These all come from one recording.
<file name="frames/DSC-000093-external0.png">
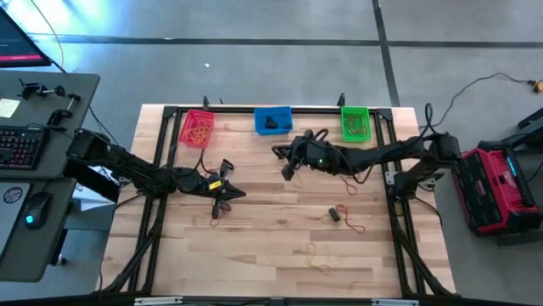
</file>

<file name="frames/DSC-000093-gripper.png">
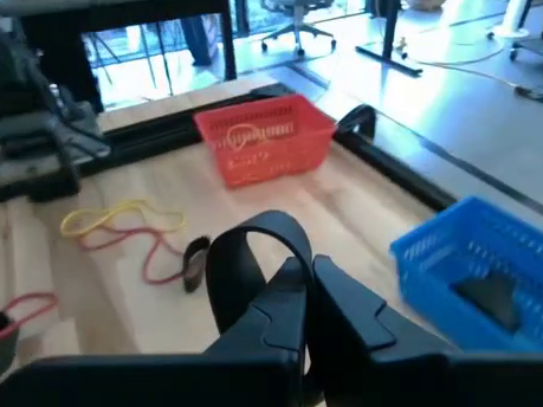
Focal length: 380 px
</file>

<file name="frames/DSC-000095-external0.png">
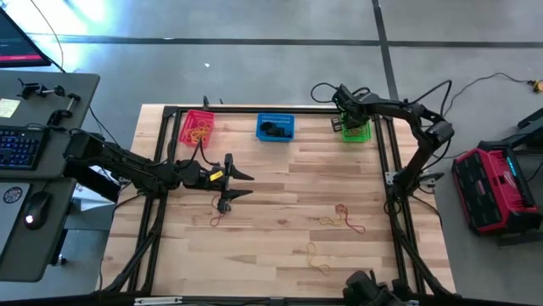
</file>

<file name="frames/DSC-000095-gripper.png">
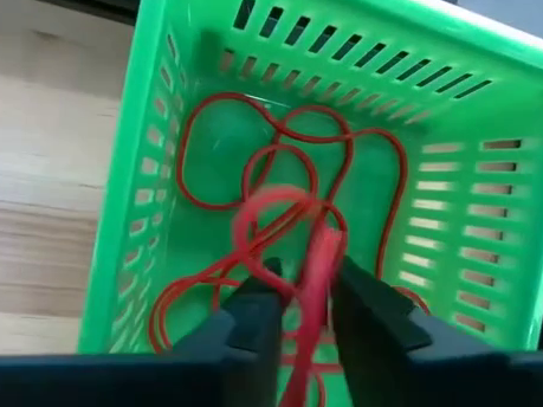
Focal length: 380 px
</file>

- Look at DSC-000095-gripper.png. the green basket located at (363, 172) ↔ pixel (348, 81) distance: 38 mm
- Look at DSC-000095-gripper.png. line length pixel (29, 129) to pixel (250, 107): 69 mm
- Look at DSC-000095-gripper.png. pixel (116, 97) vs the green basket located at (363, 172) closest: pixel (116, 97)
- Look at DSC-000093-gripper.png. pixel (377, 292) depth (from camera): 336 mm
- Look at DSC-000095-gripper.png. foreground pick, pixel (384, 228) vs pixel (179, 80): pixel (179, 80)
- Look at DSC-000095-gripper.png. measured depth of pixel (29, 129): 118 mm
